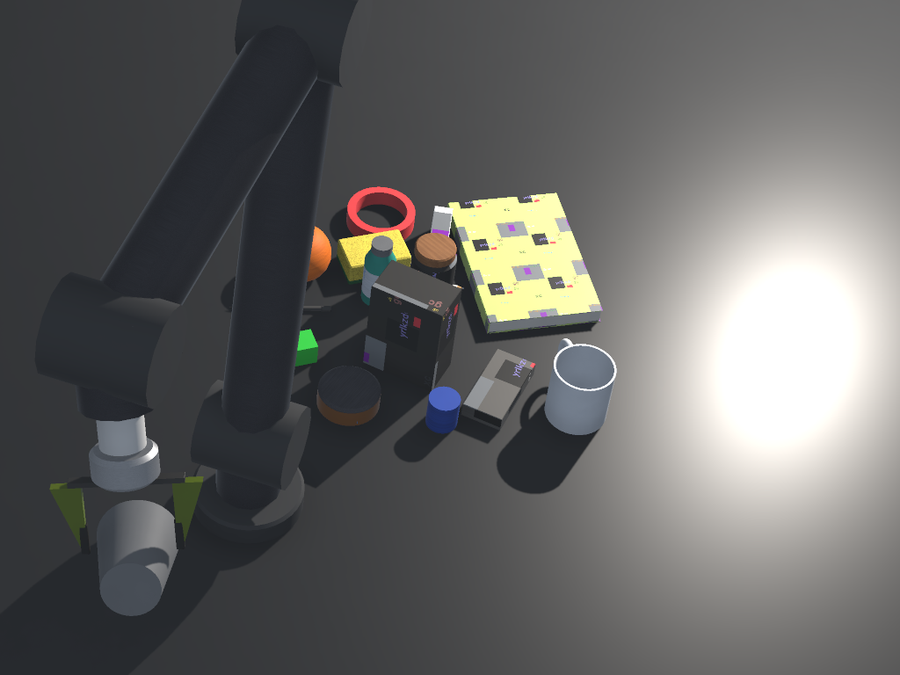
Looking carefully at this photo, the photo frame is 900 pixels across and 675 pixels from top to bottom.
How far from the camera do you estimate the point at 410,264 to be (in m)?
3.051

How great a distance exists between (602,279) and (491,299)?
185 millimetres

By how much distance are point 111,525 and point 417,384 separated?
73.8 centimetres

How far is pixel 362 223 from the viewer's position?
309.3 centimetres

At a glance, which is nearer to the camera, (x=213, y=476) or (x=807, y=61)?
(x=213, y=476)

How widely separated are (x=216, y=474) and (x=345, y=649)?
0.284 metres

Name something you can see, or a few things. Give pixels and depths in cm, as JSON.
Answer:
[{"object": "can", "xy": [348, 395], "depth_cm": 284.7}]

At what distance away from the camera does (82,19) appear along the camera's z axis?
3.381 meters

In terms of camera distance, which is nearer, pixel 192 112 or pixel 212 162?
pixel 212 162

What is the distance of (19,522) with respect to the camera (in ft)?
8.828

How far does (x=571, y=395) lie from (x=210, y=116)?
80.0 cm

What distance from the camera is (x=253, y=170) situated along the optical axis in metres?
2.221

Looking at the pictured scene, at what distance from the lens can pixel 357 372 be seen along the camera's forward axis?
2878 mm

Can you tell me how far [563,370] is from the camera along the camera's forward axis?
9.537 feet

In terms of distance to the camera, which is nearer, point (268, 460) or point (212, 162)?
point (212, 162)

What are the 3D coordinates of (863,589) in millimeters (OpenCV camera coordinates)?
(534, 325, 2758)

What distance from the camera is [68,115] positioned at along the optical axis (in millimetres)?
3223

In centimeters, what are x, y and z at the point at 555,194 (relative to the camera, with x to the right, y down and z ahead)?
(15.8, -21.3, 318.1)
